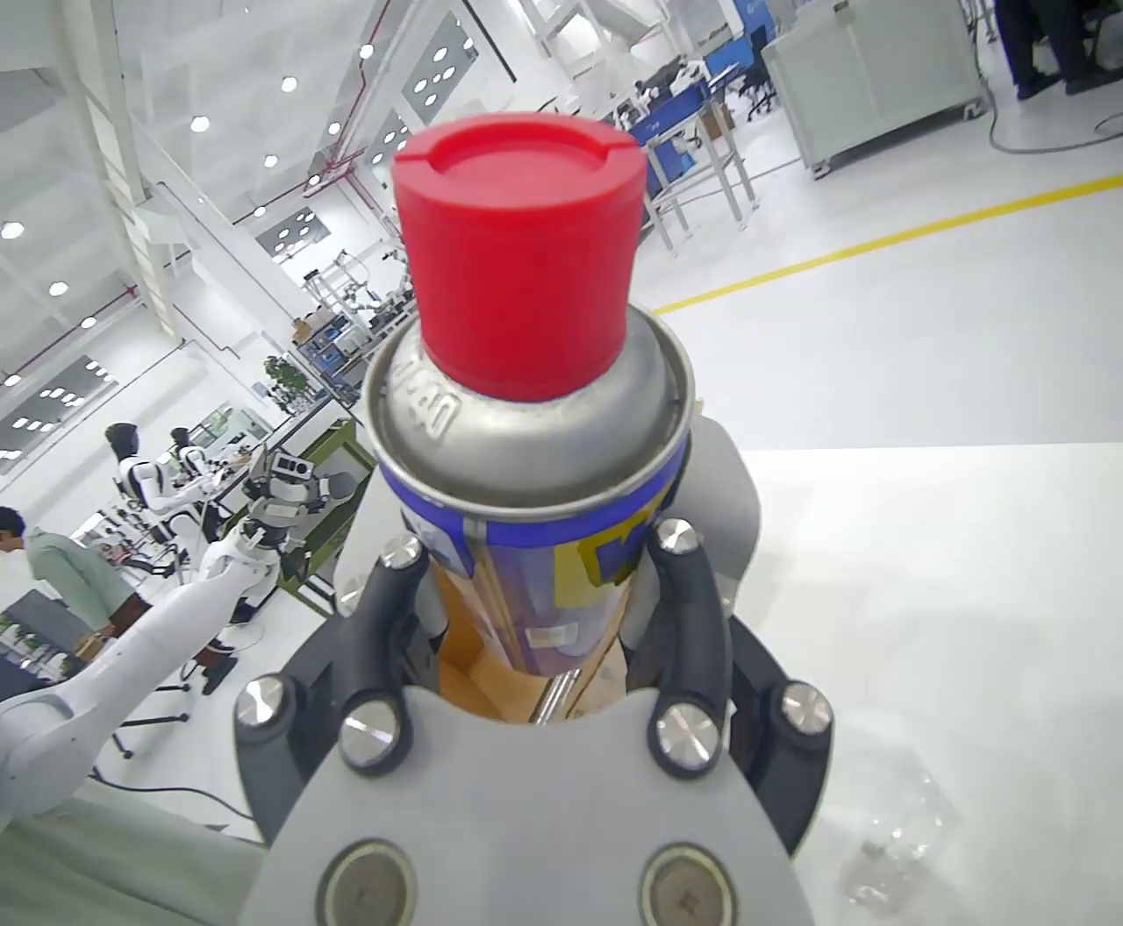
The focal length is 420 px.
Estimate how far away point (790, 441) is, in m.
1.32
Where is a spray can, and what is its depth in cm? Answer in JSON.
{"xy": [528, 416], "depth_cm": 7.0}
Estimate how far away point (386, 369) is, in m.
0.08
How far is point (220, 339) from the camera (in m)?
5.39
